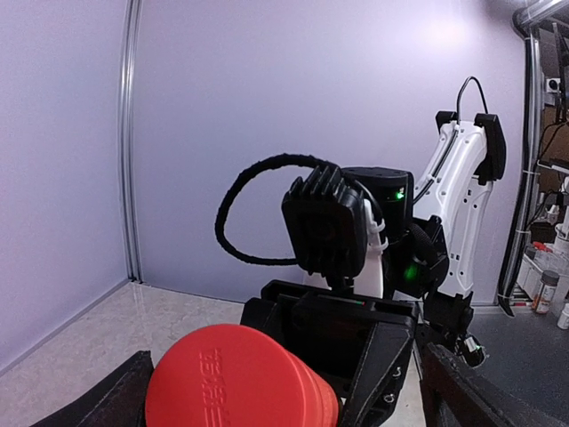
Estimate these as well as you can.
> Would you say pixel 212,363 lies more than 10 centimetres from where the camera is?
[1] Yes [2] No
[2] No
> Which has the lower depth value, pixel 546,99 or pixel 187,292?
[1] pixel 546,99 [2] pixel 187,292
[1] pixel 546,99
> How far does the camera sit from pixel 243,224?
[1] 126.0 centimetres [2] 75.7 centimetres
[2] 75.7 centimetres
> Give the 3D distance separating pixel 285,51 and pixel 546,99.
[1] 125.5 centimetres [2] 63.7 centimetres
[2] 63.7 centimetres
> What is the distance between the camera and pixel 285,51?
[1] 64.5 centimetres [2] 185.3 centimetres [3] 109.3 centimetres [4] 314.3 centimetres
[1] 64.5 centimetres
